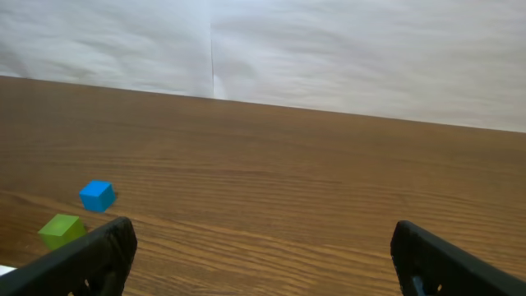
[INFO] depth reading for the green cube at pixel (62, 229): 27 cm
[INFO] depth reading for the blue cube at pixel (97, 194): 32 cm
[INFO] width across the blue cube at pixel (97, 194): 4 cm
